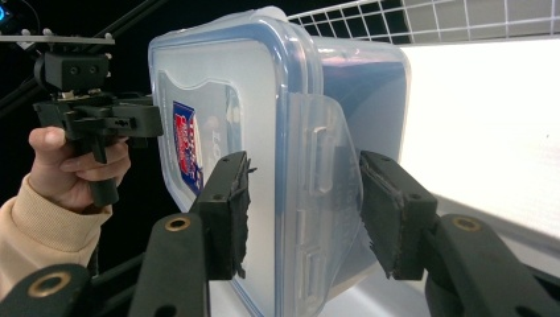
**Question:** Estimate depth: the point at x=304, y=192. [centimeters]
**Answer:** 8.4cm.

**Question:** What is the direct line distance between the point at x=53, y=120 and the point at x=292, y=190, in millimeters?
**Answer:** 247mm.

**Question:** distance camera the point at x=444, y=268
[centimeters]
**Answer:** 6.2cm.

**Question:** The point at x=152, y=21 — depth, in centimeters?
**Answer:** 102.9cm.

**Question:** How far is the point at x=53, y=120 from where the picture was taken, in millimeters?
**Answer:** 235mm.

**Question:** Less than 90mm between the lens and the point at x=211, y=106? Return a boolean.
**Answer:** False

